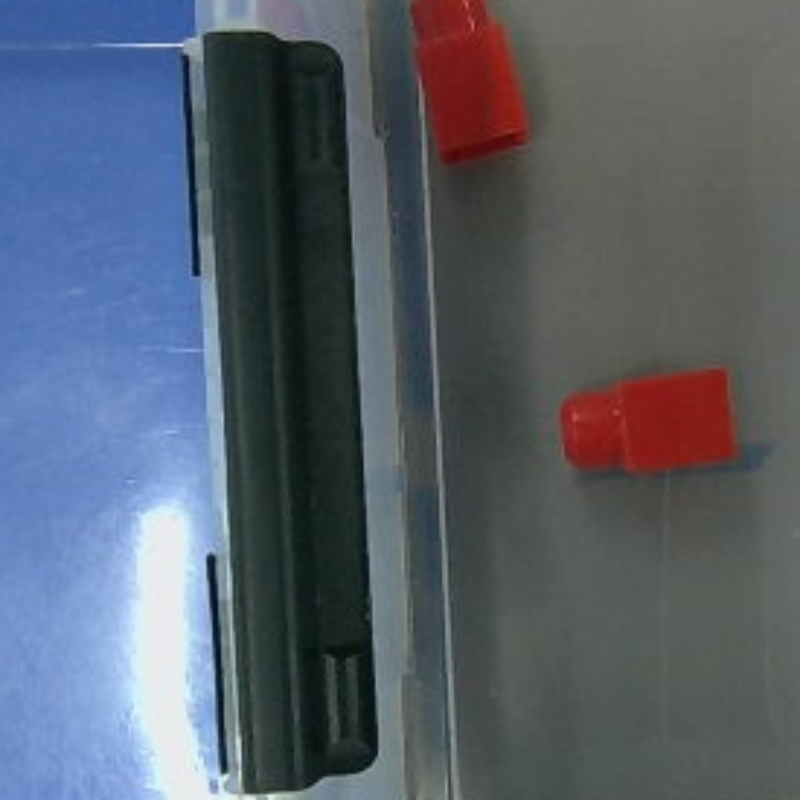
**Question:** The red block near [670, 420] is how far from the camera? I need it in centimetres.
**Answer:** It's 45.5 centimetres away.

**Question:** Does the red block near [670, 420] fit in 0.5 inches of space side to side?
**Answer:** no

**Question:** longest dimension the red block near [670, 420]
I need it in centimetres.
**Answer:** Roughly 5.8 centimetres at its longest.

